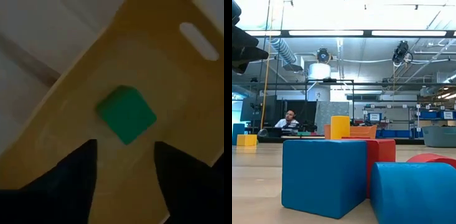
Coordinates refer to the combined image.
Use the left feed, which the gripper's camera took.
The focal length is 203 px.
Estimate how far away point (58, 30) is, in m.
0.15
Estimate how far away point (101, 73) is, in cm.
15.5
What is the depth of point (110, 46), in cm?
15.1
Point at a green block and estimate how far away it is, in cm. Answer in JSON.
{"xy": [125, 113], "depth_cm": 14.2}
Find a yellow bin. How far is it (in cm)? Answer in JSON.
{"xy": [219, 81], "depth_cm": 14.5}
